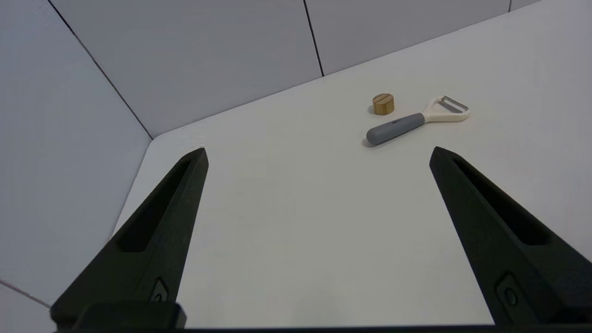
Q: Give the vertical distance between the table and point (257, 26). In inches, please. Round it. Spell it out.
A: Five inches.
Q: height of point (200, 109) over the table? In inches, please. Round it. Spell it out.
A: One inch.
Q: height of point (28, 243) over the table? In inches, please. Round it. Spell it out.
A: Four inches.
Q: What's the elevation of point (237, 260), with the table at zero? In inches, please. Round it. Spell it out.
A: Zero inches.
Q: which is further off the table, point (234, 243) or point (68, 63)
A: Point (68, 63).
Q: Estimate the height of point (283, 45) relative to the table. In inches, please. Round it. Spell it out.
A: Four inches.
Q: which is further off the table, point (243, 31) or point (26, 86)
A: Point (26, 86).
